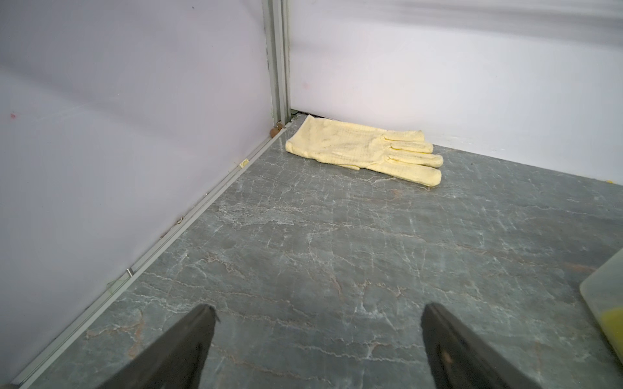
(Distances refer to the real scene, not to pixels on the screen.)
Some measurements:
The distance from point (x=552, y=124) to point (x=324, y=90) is 383 mm.
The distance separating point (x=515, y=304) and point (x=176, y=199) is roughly 392 mm.
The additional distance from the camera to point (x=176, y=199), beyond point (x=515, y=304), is 88 mm.
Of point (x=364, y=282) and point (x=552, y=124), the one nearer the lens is point (x=364, y=282).
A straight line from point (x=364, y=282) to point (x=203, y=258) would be 171 mm long.
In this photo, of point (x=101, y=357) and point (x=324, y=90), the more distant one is point (x=324, y=90).
